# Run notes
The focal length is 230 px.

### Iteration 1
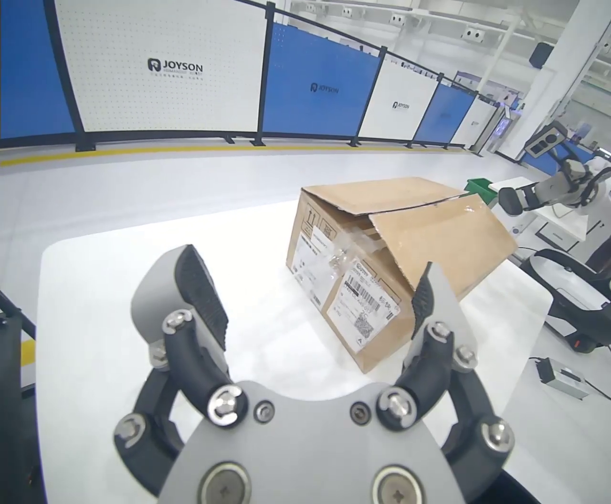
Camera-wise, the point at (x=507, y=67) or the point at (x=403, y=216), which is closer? the point at (x=403, y=216)
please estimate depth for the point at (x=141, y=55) approx. 152 centimeters

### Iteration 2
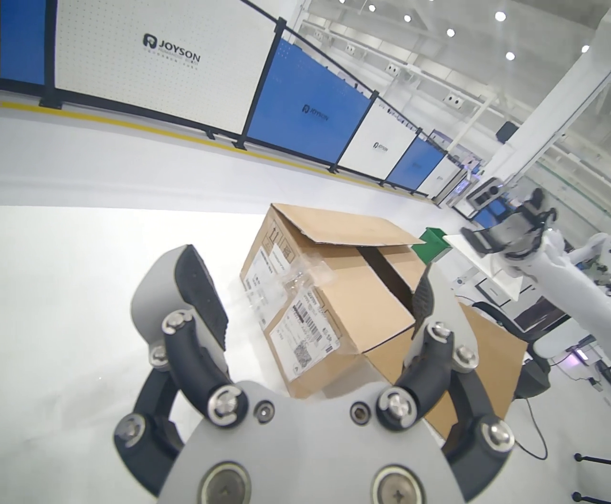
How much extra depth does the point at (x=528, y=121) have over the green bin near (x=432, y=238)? approx. 242 centimeters

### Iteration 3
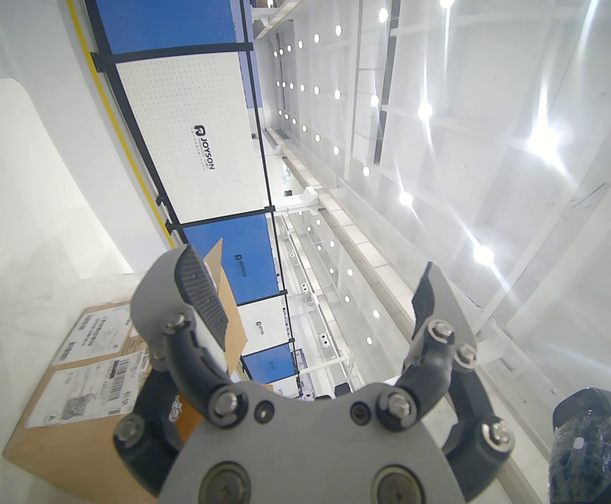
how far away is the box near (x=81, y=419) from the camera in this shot approx. 21 centimeters
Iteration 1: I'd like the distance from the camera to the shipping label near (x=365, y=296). approx. 28 centimeters
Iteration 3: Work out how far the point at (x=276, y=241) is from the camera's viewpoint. approx. 302 centimeters

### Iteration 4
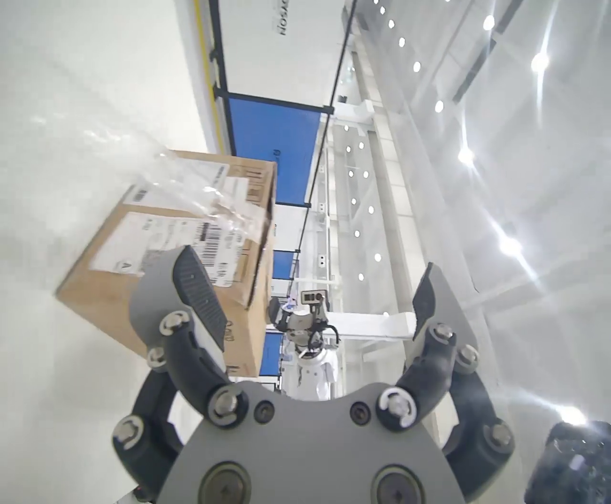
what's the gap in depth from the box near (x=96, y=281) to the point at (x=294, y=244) approx. 422 centimeters
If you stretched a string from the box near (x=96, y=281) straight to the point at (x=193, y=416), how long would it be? approx. 56 centimeters
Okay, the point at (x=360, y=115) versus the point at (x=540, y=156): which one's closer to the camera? the point at (x=540, y=156)
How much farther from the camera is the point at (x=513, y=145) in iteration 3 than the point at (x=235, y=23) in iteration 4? 173 centimeters
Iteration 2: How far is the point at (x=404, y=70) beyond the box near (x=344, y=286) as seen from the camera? approx. 523 centimeters
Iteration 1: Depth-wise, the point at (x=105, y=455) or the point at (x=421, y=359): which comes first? the point at (x=421, y=359)
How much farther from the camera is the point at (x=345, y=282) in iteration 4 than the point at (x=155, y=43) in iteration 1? 545 centimeters
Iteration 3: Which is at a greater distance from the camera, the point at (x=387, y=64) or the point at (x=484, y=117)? the point at (x=387, y=64)
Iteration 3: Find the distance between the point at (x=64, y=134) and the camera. approx. 119 centimeters
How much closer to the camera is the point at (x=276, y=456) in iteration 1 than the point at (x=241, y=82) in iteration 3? 185 centimeters
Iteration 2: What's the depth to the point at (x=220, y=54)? approx. 178 centimeters
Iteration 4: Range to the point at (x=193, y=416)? approx. 56 centimeters
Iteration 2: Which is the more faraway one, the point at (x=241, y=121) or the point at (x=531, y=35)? the point at (x=531, y=35)
